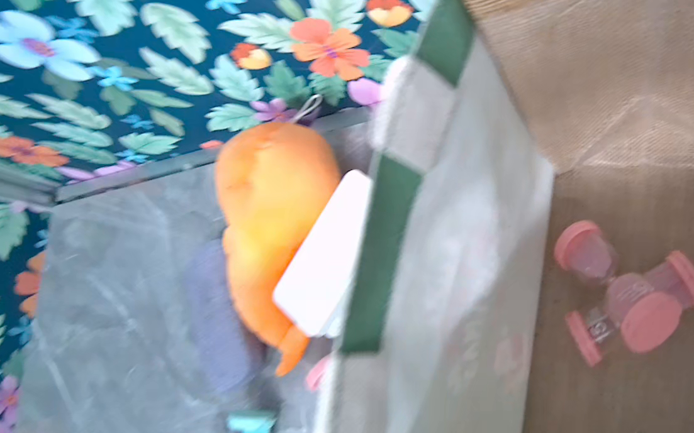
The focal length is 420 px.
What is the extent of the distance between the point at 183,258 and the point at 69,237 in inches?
9.61

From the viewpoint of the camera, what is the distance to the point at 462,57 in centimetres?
18.4

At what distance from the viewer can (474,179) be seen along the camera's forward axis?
21.4cm

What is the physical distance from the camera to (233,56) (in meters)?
0.46

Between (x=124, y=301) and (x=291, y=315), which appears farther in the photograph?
(x=124, y=301)

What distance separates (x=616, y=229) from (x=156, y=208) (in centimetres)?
58.4

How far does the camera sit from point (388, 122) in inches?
6.68

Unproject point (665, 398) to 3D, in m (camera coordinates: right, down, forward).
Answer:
(0.233, 0.126, 0.258)

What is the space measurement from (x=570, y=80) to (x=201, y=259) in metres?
0.48

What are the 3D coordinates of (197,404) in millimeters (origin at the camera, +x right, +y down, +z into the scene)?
(-161, 201, 528)

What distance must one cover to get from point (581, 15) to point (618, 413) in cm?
26.5

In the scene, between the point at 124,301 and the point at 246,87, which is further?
the point at 124,301

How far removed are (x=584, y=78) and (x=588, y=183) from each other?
0.14m

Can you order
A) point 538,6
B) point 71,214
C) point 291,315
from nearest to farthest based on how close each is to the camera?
point 538,6 → point 291,315 → point 71,214

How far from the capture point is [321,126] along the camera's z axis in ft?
1.76

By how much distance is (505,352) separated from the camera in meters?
0.28

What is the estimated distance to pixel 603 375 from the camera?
0.934 feet

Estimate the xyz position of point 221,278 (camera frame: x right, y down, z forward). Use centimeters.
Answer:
(-12.8, 6.5, 50.9)

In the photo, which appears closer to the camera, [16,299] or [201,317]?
[201,317]

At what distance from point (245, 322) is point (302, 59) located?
25.0cm

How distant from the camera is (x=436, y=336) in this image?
0.693ft

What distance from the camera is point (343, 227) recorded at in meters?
0.41

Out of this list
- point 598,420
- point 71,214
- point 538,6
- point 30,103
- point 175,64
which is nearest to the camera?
point 538,6
